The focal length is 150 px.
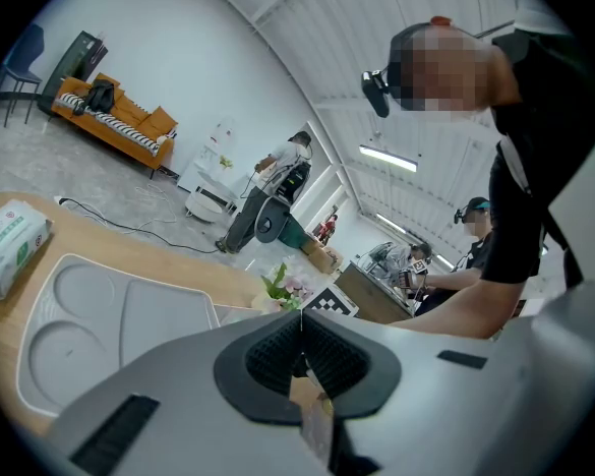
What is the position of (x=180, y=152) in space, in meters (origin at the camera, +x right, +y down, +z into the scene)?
(-1.860, -1.357, 1.899)

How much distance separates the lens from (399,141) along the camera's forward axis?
2.138 metres

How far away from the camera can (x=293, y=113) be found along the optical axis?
254.6 centimetres

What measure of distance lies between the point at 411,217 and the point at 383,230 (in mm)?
949

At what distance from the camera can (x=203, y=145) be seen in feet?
6.245

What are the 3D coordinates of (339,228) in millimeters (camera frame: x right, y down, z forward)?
(1436, -335, 5145)

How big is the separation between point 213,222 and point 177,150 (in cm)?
138.6

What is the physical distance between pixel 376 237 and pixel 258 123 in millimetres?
4368

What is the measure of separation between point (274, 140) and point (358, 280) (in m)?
2.968

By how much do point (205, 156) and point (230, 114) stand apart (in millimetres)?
811

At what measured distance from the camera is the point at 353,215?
5.017 meters

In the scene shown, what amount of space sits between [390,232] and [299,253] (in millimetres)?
3033

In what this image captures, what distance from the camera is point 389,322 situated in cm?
64.9

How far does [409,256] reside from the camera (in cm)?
187.6

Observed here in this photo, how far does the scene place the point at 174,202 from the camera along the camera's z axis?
154.9 centimetres

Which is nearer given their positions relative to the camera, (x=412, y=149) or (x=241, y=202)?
(x=412, y=149)

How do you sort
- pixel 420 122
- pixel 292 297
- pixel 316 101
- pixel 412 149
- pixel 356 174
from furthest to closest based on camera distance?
pixel 356 174, pixel 316 101, pixel 412 149, pixel 420 122, pixel 292 297

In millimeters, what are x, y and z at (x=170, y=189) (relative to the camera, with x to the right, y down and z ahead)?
(-1745, -658, 1706)

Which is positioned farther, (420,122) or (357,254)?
(357,254)

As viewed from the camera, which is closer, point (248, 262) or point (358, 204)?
point (248, 262)

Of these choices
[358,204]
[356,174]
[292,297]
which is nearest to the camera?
[292,297]

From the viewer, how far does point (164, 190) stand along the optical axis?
155.2 cm

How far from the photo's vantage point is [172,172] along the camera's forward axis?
200.1cm
